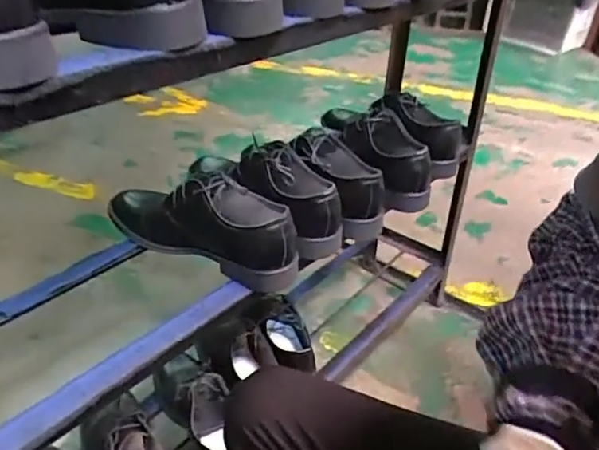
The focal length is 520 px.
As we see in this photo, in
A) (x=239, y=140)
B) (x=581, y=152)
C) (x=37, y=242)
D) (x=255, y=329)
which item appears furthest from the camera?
(x=239, y=140)

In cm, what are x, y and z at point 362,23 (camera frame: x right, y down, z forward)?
(7.2, -23.0, 59.5)

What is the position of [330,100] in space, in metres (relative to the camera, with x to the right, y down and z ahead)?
(0.171, -0.694, 2.894)

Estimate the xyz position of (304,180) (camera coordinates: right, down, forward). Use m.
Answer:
(0.007, -0.059, 0.699)

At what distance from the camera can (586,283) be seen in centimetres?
29.6

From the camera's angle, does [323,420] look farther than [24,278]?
No

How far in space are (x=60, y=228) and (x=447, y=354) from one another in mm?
1141

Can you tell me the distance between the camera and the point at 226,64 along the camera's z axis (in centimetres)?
45.8

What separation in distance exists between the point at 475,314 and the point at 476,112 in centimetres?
50.8

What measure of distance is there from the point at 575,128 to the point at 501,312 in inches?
89.96

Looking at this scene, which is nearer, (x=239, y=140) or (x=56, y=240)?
(x=56, y=240)

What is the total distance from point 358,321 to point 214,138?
4.083 ft

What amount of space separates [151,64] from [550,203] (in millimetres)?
1608

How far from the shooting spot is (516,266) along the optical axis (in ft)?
4.521

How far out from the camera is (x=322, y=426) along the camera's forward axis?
20.07 inches

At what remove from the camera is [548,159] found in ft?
6.450

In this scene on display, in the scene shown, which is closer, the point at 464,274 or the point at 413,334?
the point at 413,334

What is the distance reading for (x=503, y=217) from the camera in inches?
63.43

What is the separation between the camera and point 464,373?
3.478 feet

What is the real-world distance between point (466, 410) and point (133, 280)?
2.652ft

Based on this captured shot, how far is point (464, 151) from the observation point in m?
1.012

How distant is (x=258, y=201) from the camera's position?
2.151ft

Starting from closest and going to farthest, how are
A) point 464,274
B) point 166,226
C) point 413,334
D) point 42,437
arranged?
1. point 42,437
2. point 166,226
3. point 413,334
4. point 464,274
